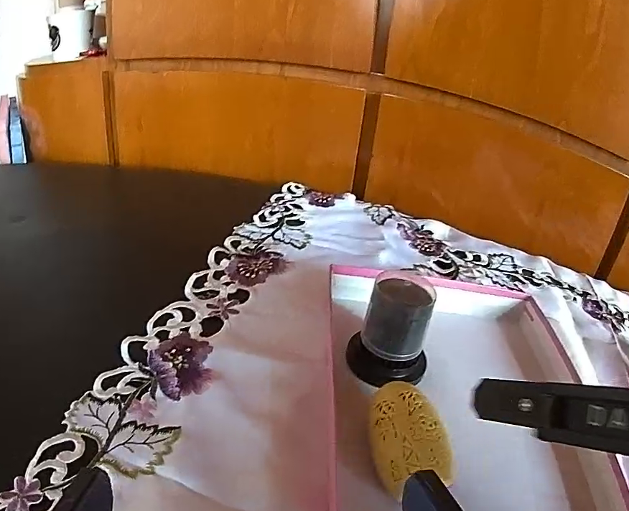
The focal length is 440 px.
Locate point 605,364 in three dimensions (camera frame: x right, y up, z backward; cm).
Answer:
(28.9, -8.6, -35.6)

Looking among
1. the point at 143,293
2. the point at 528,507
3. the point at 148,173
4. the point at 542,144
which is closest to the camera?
the point at 528,507

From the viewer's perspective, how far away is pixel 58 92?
2.099 ft

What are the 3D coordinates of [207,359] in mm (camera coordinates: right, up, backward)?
(-73, -70, -289)

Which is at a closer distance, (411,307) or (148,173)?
(411,307)

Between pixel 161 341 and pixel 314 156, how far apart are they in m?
0.372

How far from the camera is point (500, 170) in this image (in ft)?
1.787

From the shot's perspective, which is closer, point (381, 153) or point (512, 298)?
point (512, 298)

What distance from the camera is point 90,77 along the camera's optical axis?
0.597 meters

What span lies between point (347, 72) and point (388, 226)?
0.696 feet

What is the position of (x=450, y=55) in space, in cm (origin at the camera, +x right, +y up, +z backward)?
(17.1, 25.4, -49.2)

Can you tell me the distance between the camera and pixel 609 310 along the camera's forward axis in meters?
0.452

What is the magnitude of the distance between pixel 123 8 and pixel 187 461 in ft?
2.015

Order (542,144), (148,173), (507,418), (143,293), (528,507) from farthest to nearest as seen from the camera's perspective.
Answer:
(148,173)
(542,144)
(143,293)
(528,507)
(507,418)

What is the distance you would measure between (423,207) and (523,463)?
404mm

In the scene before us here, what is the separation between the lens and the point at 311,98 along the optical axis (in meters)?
0.560

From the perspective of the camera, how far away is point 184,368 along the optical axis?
27.9 cm

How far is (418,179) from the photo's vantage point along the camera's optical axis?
0.578 m

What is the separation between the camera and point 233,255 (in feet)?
1.347

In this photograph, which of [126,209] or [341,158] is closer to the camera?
[126,209]

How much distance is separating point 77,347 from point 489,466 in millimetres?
296

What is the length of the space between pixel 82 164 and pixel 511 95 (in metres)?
0.633

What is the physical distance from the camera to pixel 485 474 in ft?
0.756
